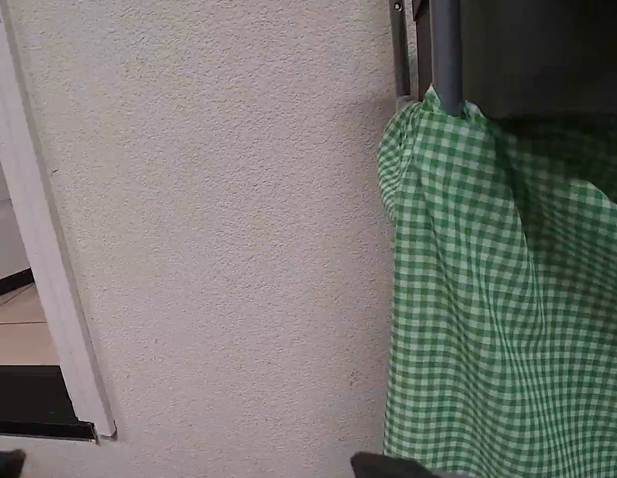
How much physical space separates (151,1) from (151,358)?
425 mm

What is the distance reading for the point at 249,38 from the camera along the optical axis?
540mm

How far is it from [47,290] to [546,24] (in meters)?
0.618

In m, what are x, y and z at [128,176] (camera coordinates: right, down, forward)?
(-0.203, -0.079, 0.587)

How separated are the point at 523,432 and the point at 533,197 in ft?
0.356

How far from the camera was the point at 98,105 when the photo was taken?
0.568 m

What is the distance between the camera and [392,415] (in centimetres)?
27.7

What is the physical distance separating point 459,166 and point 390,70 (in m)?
0.328

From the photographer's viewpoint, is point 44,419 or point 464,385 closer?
point 464,385

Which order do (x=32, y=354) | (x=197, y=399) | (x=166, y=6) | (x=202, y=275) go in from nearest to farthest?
(x=166, y=6) < (x=202, y=275) < (x=197, y=399) < (x=32, y=354)

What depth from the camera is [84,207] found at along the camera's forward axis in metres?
0.601

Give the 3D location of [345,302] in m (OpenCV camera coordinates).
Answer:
(0.047, 0.069, 0.607)

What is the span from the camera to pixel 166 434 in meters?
0.687

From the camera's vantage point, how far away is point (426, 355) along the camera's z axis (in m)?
0.265

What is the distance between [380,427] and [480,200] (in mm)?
478

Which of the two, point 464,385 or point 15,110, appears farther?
point 15,110

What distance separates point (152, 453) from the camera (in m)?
0.701

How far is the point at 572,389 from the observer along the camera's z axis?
276mm

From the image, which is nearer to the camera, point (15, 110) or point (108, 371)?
point (15, 110)

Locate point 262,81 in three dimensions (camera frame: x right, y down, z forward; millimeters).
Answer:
(-43, -163, 550)

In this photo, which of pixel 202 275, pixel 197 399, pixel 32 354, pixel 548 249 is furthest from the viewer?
pixel 32 354

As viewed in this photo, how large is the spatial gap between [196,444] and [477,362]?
54.7 centimetres

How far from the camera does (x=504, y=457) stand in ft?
0.835
